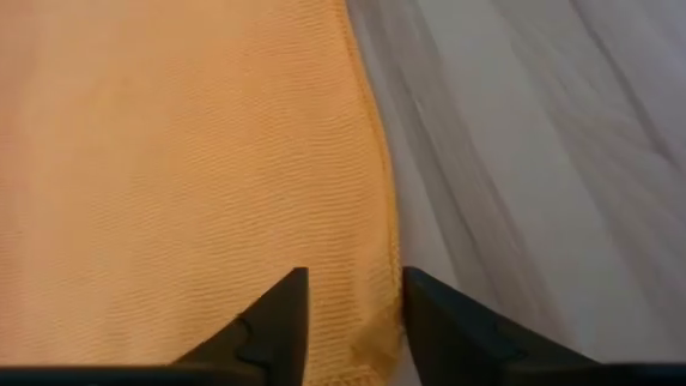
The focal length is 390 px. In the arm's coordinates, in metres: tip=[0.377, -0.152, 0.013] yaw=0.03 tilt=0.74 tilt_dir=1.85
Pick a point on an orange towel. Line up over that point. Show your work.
Orange towel: pixel (151, 180)
Where the gripper would land: (364, 296)
Error right in the picture ≈ -0.086 m
Error up in the picture ≈ 0.052 m
Picture right, in the arm's axes = (cos(yaw), sin(yaw)) = (cos(0.03), sin(0.03)) = (1.000, 0.030)
Picture up, in the arm's axes = (-sin(yaw), cos(yaw)) = (-0.030, 1.000)
Move = error right × picture right + error up × picture up = -0.086 × (1.000, 0.030) + 0.052 × (-0.030, 1.000) = (-0.088, 0.049) m
New position = tip + move = (0.377, -0.152) + (-0.088, 0.049) = (0.289, -0.103) m
Distance to move = √((-0.088)² + 0.049²) = 0.101 m
Lined up before moving (within 0.02 m)? 0.101 ≥ 0.02, so no
